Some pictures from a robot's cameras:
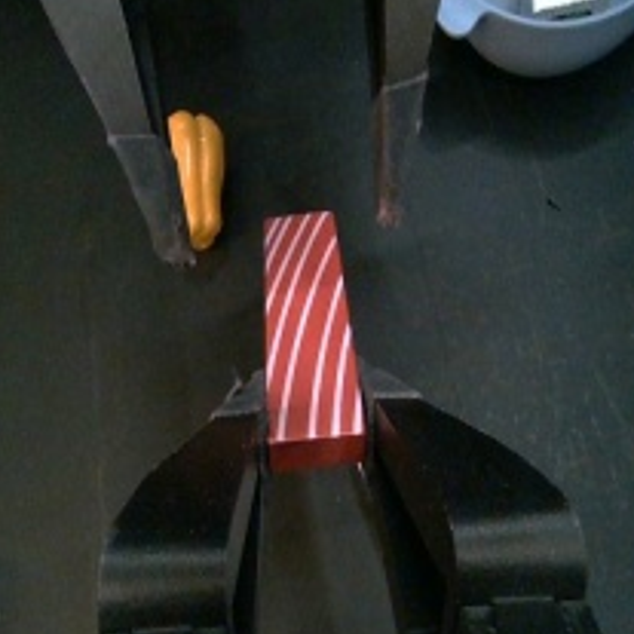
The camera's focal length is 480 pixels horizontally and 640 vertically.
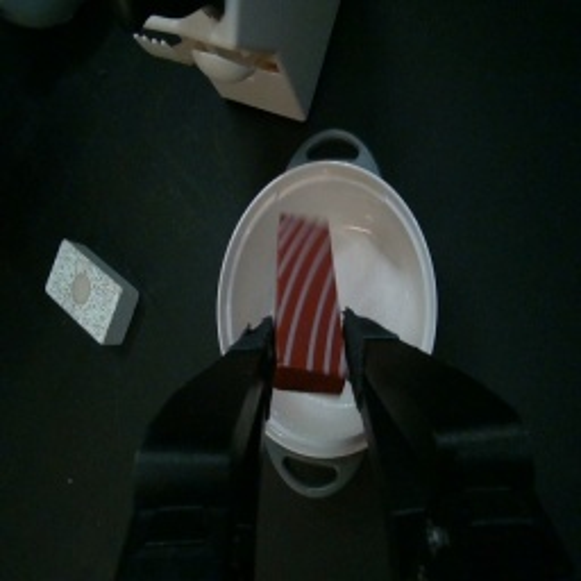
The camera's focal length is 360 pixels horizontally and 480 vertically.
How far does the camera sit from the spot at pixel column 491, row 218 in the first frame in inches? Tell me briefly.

It's about 10.5 inches away.

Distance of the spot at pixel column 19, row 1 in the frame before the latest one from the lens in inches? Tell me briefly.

Approximately 15.6 inches.

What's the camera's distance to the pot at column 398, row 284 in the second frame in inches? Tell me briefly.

The depth is 7.9 inches.

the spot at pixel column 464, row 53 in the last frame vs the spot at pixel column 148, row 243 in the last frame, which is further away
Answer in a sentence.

The more distant is the spot at pixel column 148, row 243 in the last frame.

